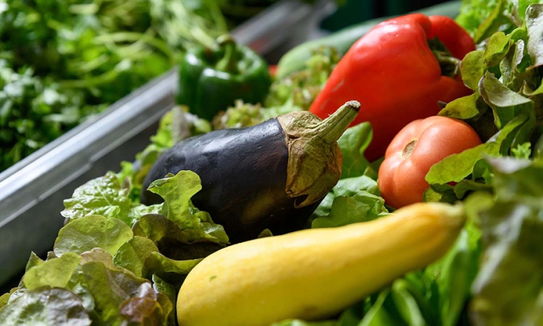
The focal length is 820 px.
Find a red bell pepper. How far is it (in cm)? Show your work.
Position in the image: (397, 74)
Endpoints: (323, 118), (464, 31)
Span in the image = sqrt((464 - 323)^2 + (118 - 31)^2) = 166 px
Actual span ≈ 13.0 cm
Depth = focal length * actual span / span in the image = 820 * 13.0 / 166 = 64.2 cm
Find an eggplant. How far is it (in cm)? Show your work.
Position in the image: (261, 170)
Endpoints: (141, 198), (339, 153)
Span in the image = sqrt((339 - 141)^2 + (198 - 153)^2) = 203 px
Actual span ≈ 13.7 cm
Depth = focal length * actual span / span in the image = 820 * 13.7 / 203 = 55.3 cm
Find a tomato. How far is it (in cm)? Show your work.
Position in the image: (420, 156)
Endpoints: (381, 193), (458, 119)
Span in the image = sqrt((458 - 381)^2 + (193 - 119)^2) = 107 px
Actual span ≈ 7.3 cm
Depth = focal length * actual span / span in the image = 820 * 7.3 / 107 = 55.9 cm
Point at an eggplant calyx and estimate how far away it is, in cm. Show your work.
Position in the image: (314, 151)
Endpoints: (298, 207), (347, 101)
Span in the image = sqrt((347 - 298)^2 + (207 - 101)^2) = 117 px
Actual span ≈ 7.7 cm
Depth = focal length * actual span / span in the image = 820 * 7.7 / 117 = 54.0 cm
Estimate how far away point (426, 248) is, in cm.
43.6
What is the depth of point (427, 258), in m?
0.438
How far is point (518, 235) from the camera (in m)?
0.404
